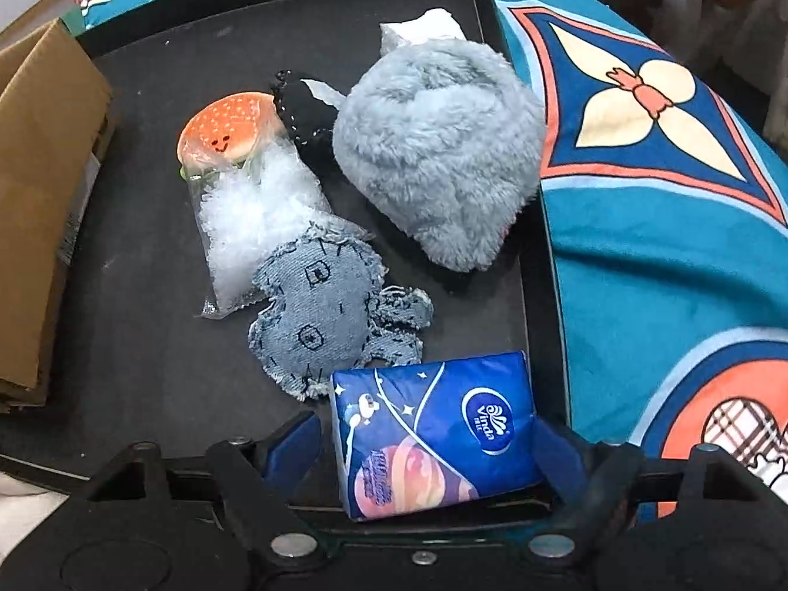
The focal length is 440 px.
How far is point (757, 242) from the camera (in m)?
0.189
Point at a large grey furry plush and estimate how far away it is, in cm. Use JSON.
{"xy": [441, 156], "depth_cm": 13.7}
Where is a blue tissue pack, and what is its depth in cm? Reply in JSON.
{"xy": [435, 434], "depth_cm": 14.2}
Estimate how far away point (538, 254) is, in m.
0.165
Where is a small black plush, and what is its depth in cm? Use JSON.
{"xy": [306, 108], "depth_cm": 17.7}
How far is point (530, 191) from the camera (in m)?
0.154
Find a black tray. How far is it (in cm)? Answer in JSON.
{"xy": [147, 291], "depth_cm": 18.2}
